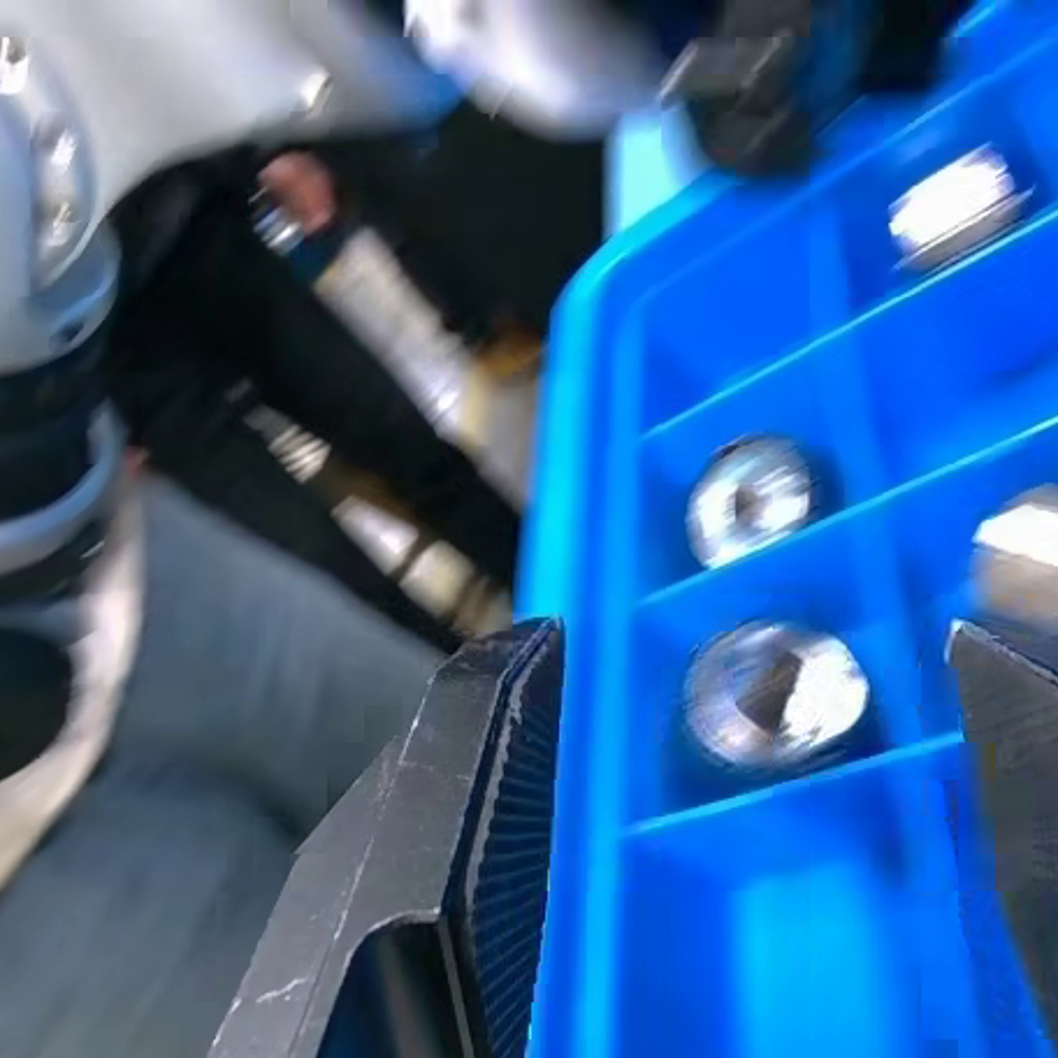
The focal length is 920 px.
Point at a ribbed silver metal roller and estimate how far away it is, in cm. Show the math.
Location: (778, 690)
Edges: (777, 622), (777, 771)
Span in the image = 771 − 622 = 149 px
True span ≈ 2.8 cm
Depth = focal length × true span ÷ span in the image = 920 × 2.8 ÷ 149 = 17.3 cm
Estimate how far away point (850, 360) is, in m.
0.189
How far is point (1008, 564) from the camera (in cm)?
13.4
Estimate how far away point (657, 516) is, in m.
0.206
